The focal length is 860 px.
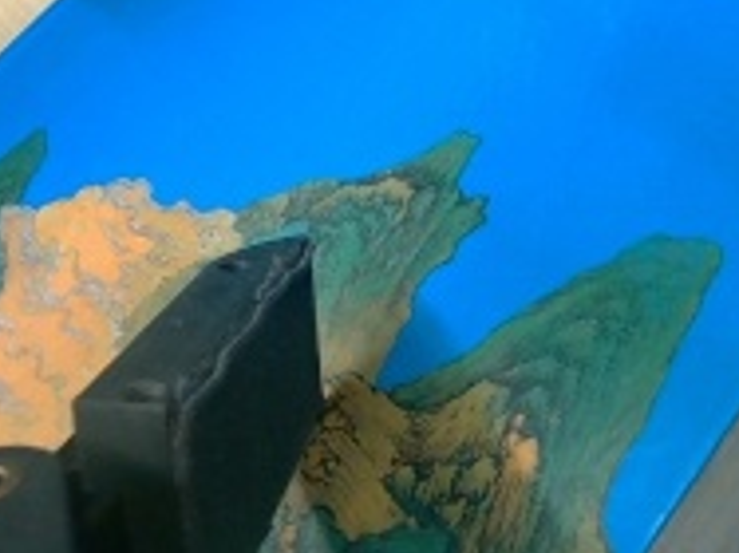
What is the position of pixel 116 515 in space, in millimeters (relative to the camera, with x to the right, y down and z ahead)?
(-18, 18, 70)

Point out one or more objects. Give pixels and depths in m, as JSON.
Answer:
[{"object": "painted cover", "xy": [582, 25], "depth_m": 0.129}]

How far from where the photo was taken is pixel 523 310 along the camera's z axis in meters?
0.097

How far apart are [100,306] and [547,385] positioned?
0.085m

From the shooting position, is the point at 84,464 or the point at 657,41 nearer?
the point at 84,464

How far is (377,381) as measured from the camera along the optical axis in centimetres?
10.4

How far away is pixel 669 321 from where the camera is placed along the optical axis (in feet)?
0.287

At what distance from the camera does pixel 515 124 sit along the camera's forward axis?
0.122m

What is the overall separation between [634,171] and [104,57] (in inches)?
5.44

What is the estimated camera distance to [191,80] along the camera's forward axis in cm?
18.2

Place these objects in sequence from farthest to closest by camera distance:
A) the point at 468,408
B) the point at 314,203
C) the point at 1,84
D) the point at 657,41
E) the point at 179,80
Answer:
the point at 1,84 → the point at 179,80 → the point at 314,203 → the point at 657,41 → the point at 468,408

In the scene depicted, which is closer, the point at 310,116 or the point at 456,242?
the point at 456,242

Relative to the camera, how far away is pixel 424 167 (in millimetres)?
127

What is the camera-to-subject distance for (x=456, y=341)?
0.100 meters

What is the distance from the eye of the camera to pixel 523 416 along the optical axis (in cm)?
9.1

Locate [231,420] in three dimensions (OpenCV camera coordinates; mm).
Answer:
(-11, 12, 76)

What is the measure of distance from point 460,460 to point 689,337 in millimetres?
28
